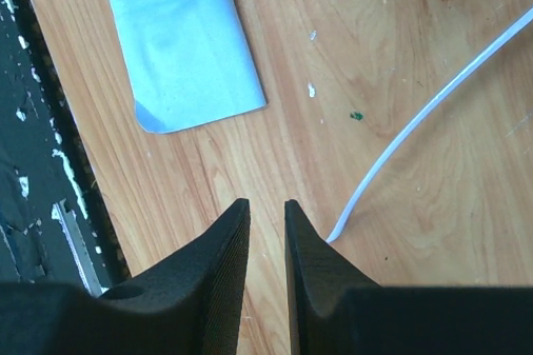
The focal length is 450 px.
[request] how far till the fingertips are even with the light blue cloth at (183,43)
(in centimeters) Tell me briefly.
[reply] About 11.3 centimeters, forward only.
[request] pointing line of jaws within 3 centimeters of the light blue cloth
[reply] no
